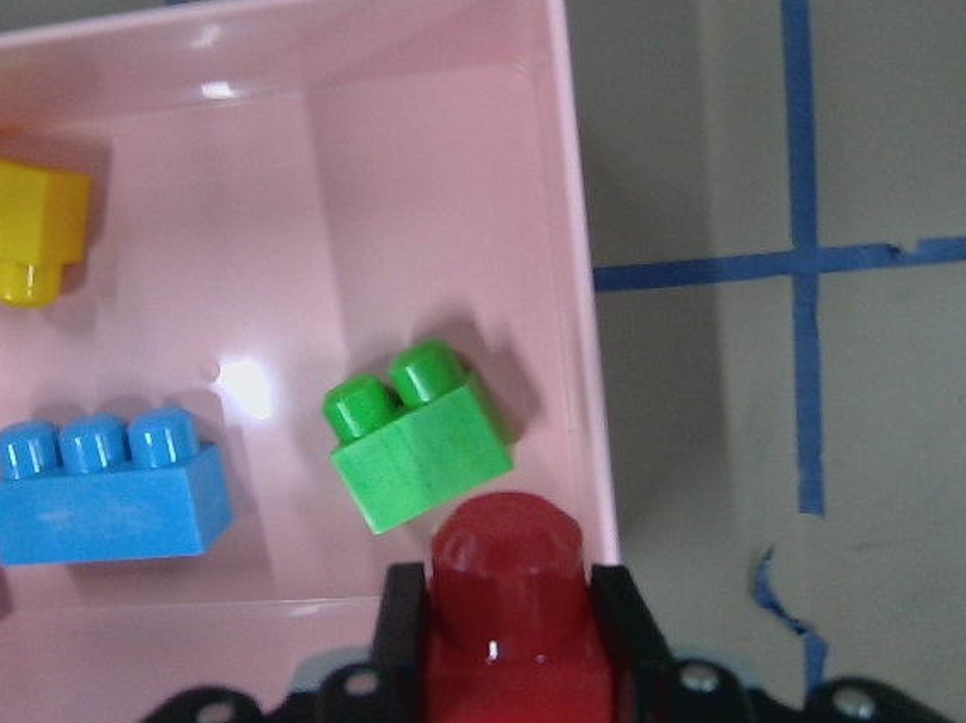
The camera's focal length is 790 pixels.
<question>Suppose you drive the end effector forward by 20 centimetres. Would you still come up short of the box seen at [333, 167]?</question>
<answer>nope</answer>
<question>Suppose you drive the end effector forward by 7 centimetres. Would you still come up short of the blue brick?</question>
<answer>yep</answer>
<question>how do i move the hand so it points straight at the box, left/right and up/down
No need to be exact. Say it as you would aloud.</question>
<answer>left by five centimetres / up by ten centimetres</answer>
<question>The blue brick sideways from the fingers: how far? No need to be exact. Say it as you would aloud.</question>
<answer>left by fifteen centimetres</answer>
